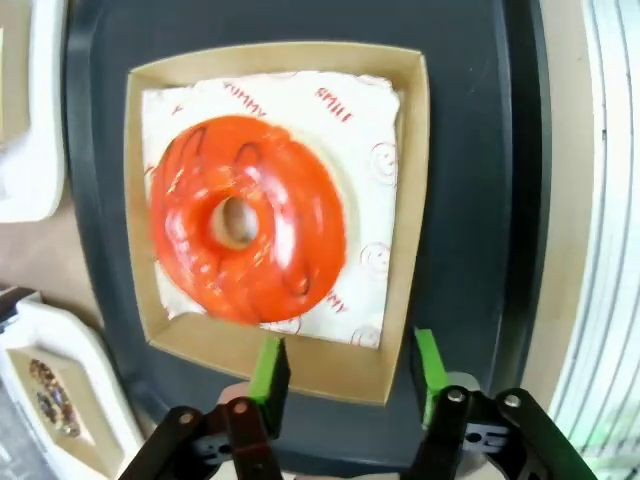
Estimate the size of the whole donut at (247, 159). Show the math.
Real size ~ 8.7 cm
Opposite edges: (237, 116), (257, 323)
Size in the image = sqrt((257 - 237)**2 + (323 - 116)**2) = 208 px
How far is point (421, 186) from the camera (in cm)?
12.8
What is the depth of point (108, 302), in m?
0.23
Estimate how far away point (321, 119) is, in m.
0.14
